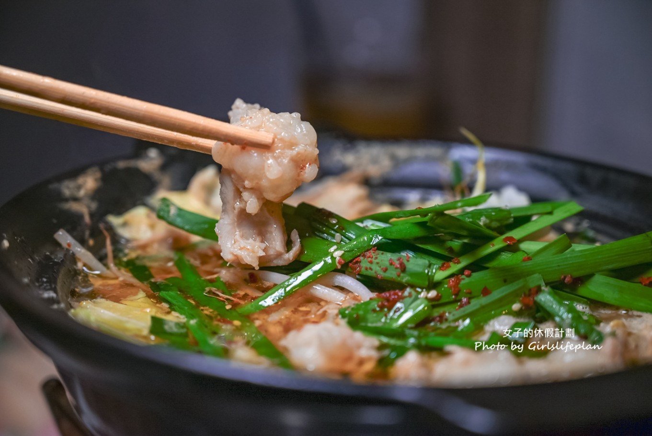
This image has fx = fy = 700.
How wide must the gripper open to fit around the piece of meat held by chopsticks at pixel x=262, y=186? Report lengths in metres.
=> 0.027 metres
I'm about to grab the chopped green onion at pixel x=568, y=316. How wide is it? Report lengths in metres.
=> 0.007 metres
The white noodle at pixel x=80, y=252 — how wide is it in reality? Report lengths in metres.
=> 0.004 metres
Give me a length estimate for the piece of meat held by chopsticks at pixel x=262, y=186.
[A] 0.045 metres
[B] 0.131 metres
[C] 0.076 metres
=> [A]
